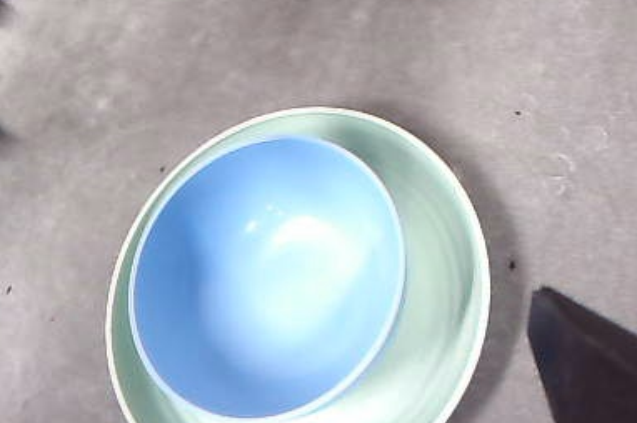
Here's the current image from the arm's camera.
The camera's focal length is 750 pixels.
**Question:** How far off is the blue bowl at (262, 277) from the hand's fingertips?
**Answer:** 28.0 cm away.

**Question:** fingertips to the green plate at (437, 285) under 40 cm? Write 1 for yes and 0 for no.
**Answer:** 1

